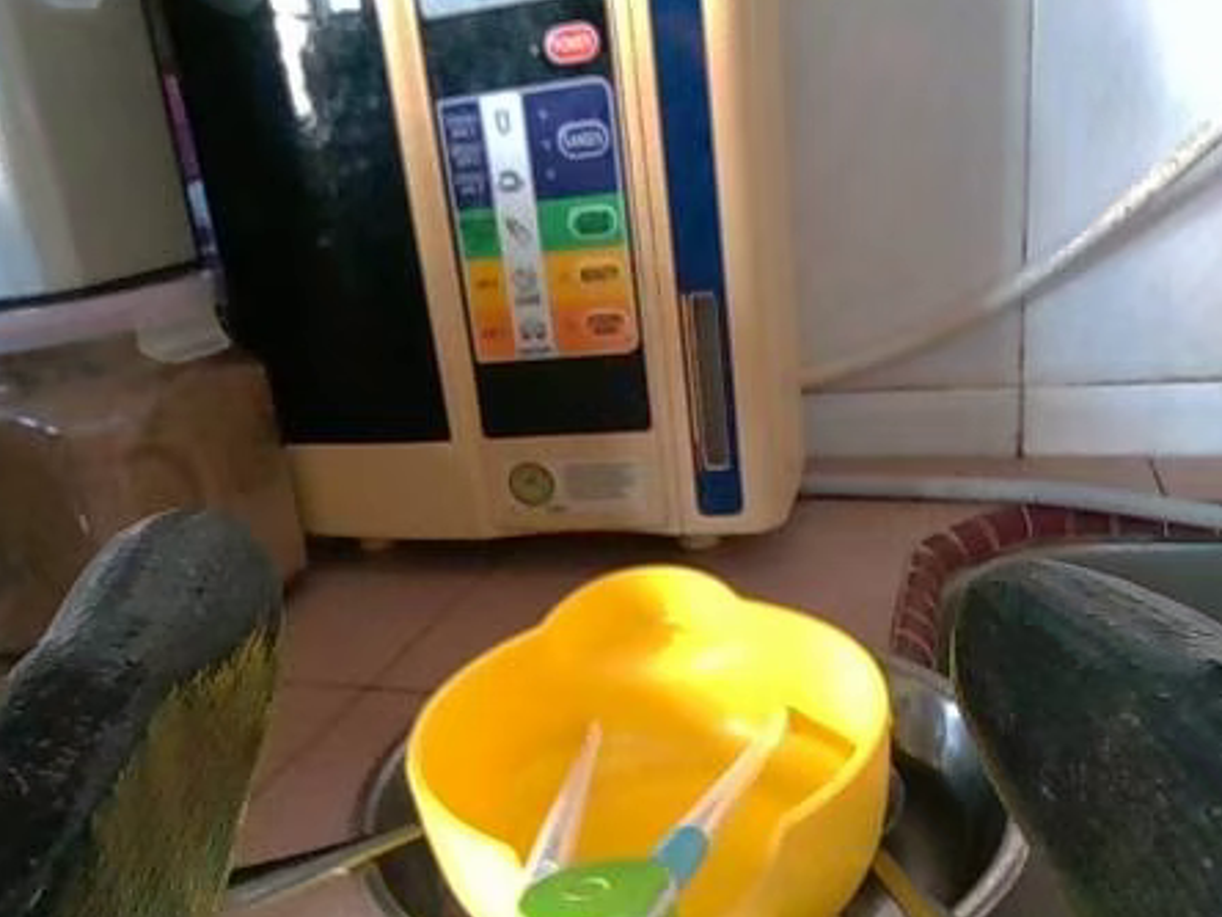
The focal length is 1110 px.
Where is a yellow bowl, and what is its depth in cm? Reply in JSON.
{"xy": [653, 654], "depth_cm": 31.0}
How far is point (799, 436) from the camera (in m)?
0.503
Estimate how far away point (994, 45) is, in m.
0.503
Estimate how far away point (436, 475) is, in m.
0.476
